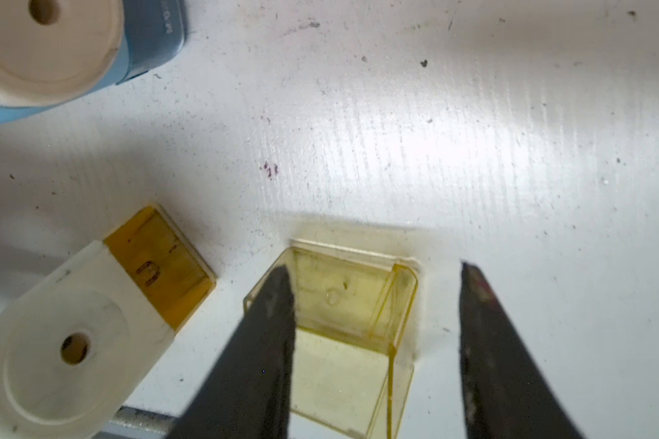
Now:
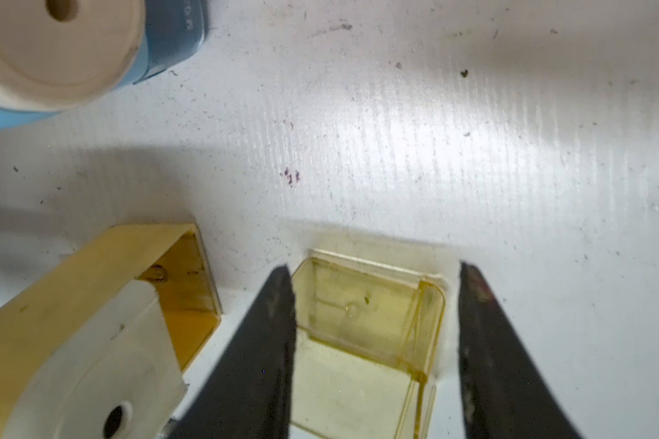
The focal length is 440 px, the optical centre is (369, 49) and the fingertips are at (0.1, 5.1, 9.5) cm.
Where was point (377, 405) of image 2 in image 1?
[357, 385]
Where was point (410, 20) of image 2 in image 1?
[372, 16]
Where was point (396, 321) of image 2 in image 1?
[372, 303]
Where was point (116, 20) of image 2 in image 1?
[96, 23]
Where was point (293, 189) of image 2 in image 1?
[273, 182]
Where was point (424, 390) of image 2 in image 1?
[395, 363]
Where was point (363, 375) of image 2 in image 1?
[344, 359]
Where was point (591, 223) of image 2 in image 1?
[548, 199]
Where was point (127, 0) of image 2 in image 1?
[106, 4]
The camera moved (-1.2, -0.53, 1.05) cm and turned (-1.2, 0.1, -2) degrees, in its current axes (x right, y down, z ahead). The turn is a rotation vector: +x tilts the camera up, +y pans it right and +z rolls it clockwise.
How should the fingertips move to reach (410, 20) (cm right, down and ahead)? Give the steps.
Match in image 1: (372, 16)
Lens distortion: small
With the camera's turn undone = (372, 16) rotated by (1.2, -0.1, 2) degrees = (373, 7)
Disparity in x = 373 − 410 = -37 px
Pixels from centre = 373 − 369 = 4 px
Depth = (focal length × move right − pixels from centre × move ahead) ÷ disparity = (440 × (-1.2) − 4 × 1.05) ÷ (-37) = (-528 − 4.2) ÷ (-37) = -532.2 ÷ (-37) = 14.4 cm
Right of the camera = (x − centre x) × depth ÷ focal length = (410 − 369) × 14.4 ÷ 440 = 1.3 cm
Down from the camera = (y − centre y) × depth ÷ focal length = (20 − 49) × 14.4 ÷ 440 = -0.9 cm
Offset = (right, down, depth) − fingertips = (1.3, -0.9, 14.4) − (0.1, 5.1, 9.5) = (1.2, -6.0, 4.9) cm
Between the fingers? no
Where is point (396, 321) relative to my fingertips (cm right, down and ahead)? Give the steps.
Match in image 1: (372, 303)
Lens distortion: small
With the camera's turn undone = (372, 303) rotated by (1.2, -0.1, 2) degrees = (363, 291)
Disparity in x = 363 − 396 = -33 px
Pixels from centre = 363 − 369 = -6 px
Depth = (focal length × move right − pixels from centre × move ahead) ÷ disparity = (440 × (-1.2) − (-6) × 1.05) ÷ (-33) = (-528 − (-6.3)) ÷ (-33) = -521.7 ÷ (-33) = 15.8 cm
Right of the camera ≈ 1.0 cm
Down from the camera ≈ 9.1 cm
Offset = (right, down, depth) − fingertips = (1.0, 9.1, 15.8) − (0.1, 5.1, 9.5) = (0.9, 4.0, 6.3) cm
Between the fingers? no
